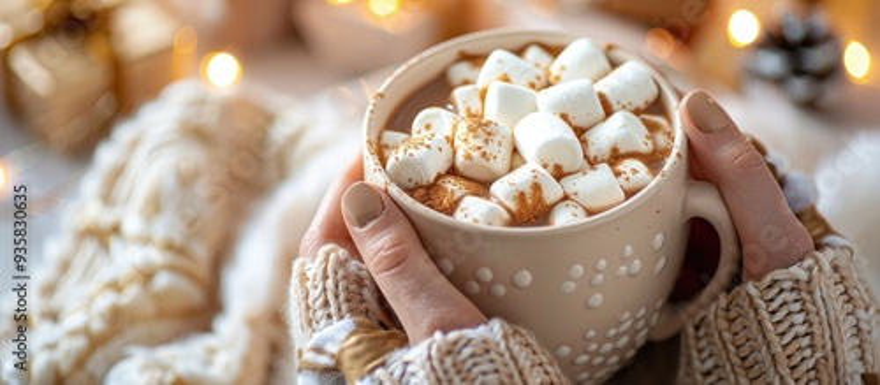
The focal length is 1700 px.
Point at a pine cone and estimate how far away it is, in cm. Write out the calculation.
Location: (798, 57)
Opposite edges: (784, 14), (815, 106)
Span in pixels = sqrt((815 - 784)^2 + (106 - 14)^2) = 97 px
Actual span ≈ 5.0 cm
Distance from the camera = focal length * actual span / span in pixels = 1700 * 5.0 / 97 = 87.6 cm
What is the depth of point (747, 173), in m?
0.51
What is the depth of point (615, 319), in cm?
51.2
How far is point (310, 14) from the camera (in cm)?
93.6
